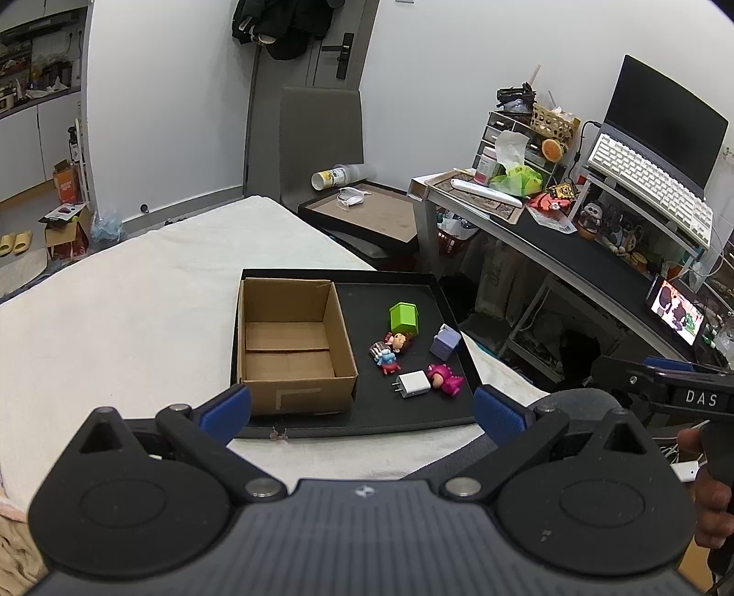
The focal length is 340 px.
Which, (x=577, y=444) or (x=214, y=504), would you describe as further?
(x=577, y=444)

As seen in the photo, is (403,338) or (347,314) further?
(347,314)

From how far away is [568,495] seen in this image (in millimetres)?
50

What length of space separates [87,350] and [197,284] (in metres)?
0.266

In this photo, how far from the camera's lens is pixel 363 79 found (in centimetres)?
110.9

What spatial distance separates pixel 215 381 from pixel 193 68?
158.0cm

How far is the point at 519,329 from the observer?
917 mm

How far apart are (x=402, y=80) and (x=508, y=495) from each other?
128.0 centimetres

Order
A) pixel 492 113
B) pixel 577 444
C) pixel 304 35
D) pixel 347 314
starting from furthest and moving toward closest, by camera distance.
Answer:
pixel 304 35 > pixel 492 113 > pixel 347 314 > pixel 577 444

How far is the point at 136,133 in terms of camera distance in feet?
3.953

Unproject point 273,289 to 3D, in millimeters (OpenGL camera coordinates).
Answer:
(-149, 27, -550)

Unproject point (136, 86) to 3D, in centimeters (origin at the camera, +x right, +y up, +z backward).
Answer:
(-103.6, 100.3, -104.8)

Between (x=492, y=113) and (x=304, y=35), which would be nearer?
(x=492, y=113)

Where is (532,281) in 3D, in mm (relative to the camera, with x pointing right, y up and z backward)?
(477, 71, -873)

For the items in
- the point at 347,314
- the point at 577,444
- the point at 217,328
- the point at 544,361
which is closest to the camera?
the point at 577,444

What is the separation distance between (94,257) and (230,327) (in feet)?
1.439

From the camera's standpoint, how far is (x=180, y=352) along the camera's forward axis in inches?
19.98

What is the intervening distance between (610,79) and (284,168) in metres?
1.026

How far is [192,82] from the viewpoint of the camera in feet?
4.107

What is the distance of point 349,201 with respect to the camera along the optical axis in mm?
1065

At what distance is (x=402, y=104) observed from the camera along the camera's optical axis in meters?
1.060

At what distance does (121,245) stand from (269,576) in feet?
2.913

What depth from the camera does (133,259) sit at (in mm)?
650
